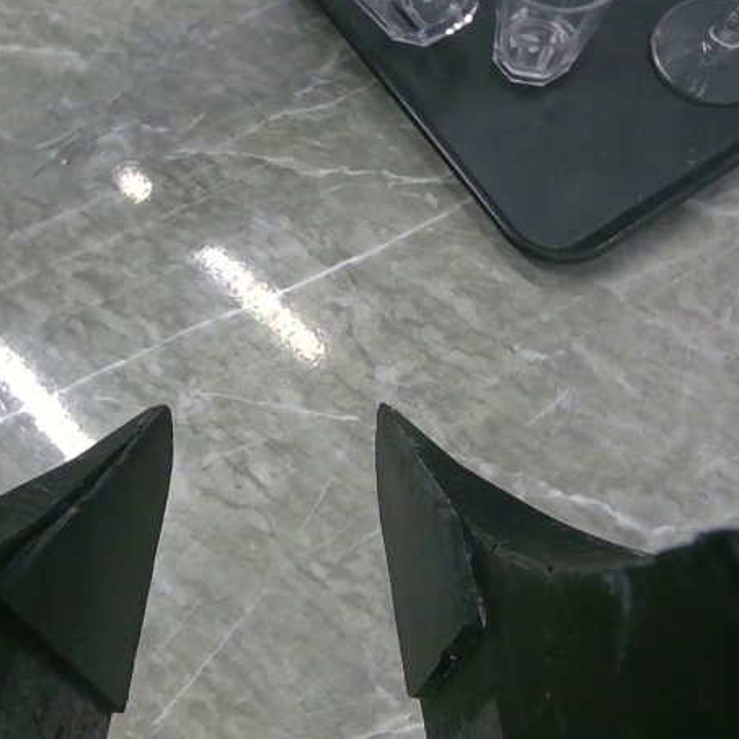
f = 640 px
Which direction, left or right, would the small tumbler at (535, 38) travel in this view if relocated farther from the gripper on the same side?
Right.
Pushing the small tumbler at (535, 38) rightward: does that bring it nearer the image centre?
No.
